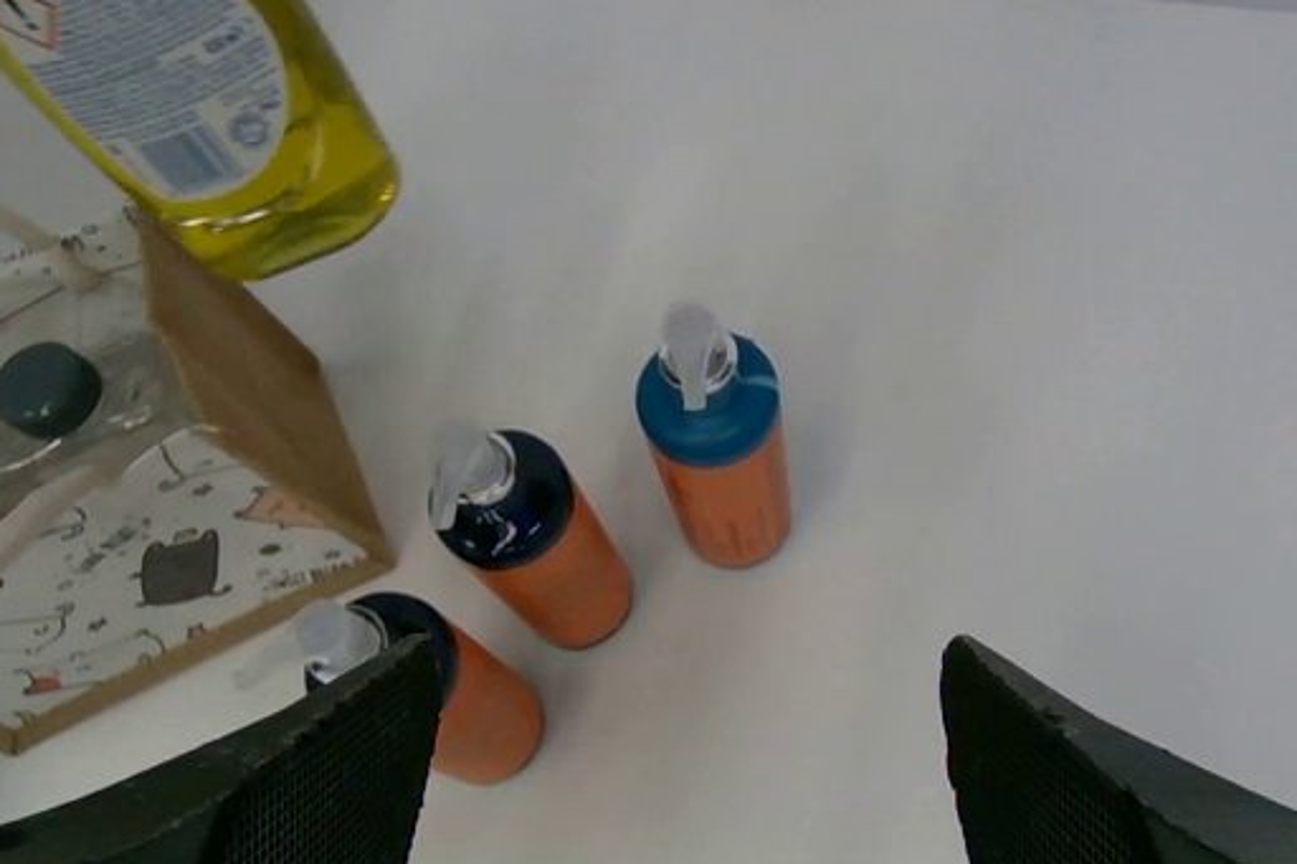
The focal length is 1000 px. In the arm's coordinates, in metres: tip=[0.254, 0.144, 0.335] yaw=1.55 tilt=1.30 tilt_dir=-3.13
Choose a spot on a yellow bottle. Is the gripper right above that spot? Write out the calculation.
Yellow bottle: pixel (148, 24)
Spot straight below the gripper: (777, 858)
Error right in the image ~ -0.164 m
Error up in the image ~ 0.204 m
Image right, in the arm's axes = (cos(yaw), sin(yaw)) = (cos(1.55), sin(1.55)) = (0.021, 1.000)
Image up, in the arm's axes = (-sin(yaw), cos(yaw)) = (-1.000, 0.021)
Move = error right * image right + error up * image up = -0.164 * (0.021, 1.000) + 0.204 * (-1.000, 0.021) = (-0.207, -0.160) m
Target = tip + move = (0.254, 0.144) + (-0.207, -0.160) = (0.047, -0.016) m
Length of the move = sqrt((-0.207)**2 + (-0.160)**2) = 0.262 m
Lined up (within 0.02 m)? 0.262 >= 0.02, so no
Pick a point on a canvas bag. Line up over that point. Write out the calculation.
Canvas bag: pixel (110, 576)
Spot straight below the gripper: (777, 858)
Error right in the image ~ -0.287 m
Error up in the image ~ 0.111 m
Image right, in the arm's axes = (cos(yaw), sin(yaw)) = (cos(1.55), sin(1.55)) = (0.021, 1.000)
Image up, in the arm's axes = (-sin(yaw), cos(yaw)) = (-1.000, 0.021)
Move = error right * image right + error up * image up = -0.287 * (0.021, 1.000) + 0.111 * (-1.000, 0.021) = (-0.117, -0.285) m
Target = tip + move = (0.254, 0.144) + (-0.117, -0.285) = (0.137, -0.141) m
Length of the move = sqrt((-0.117)**2 + (-0.285)**2) = 0.308 m
Lined up before moving (within 0.02 m)? 0.308 >= 0.02, so no
